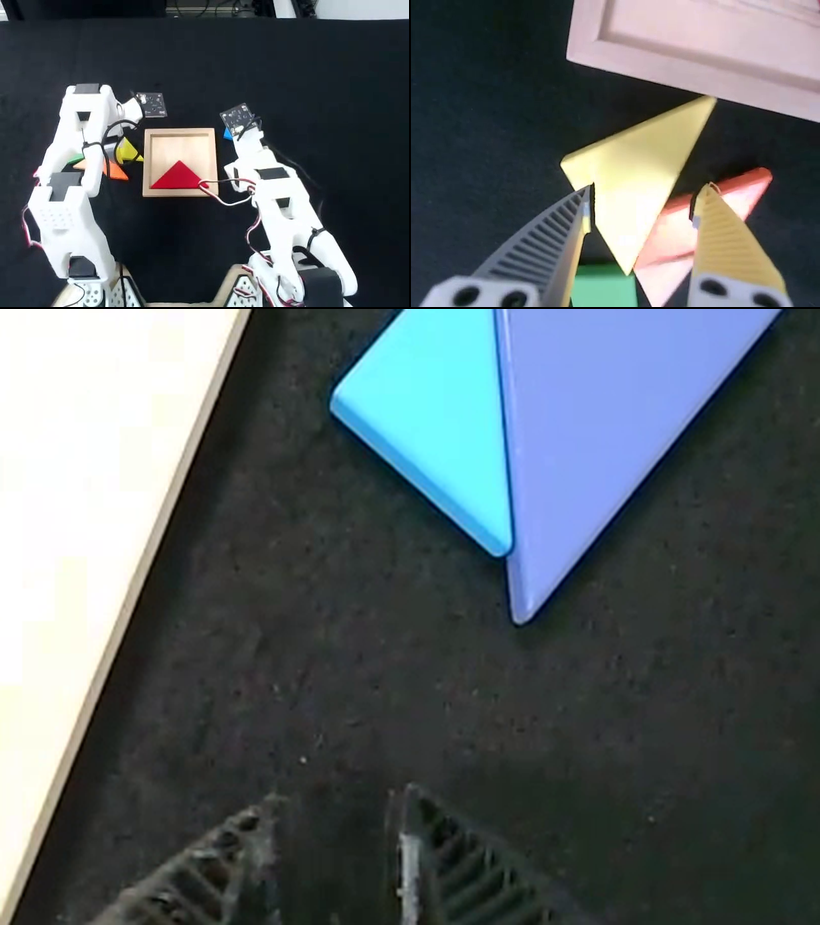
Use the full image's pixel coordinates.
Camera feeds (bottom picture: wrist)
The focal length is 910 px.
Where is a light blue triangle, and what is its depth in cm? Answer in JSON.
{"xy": [440, 383], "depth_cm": 13.8}
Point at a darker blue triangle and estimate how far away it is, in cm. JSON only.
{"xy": [622, 395], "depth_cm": 14.2}
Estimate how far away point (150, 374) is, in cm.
13.9
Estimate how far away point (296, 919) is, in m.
0.14
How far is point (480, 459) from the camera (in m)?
0.14
